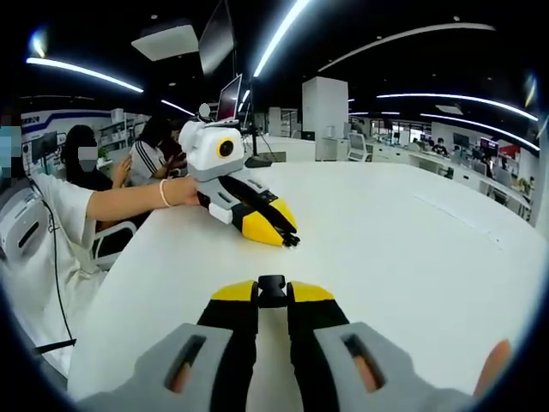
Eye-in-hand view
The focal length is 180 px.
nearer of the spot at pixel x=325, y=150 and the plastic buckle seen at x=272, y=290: The plastic buckle seen at x=272, y=290
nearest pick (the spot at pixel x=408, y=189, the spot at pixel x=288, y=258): The spot at pixel x=288, y=258
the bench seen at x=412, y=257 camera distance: 166 millimeters
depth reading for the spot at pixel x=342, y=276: 155 millimeters
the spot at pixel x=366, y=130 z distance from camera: 4881 millimeters
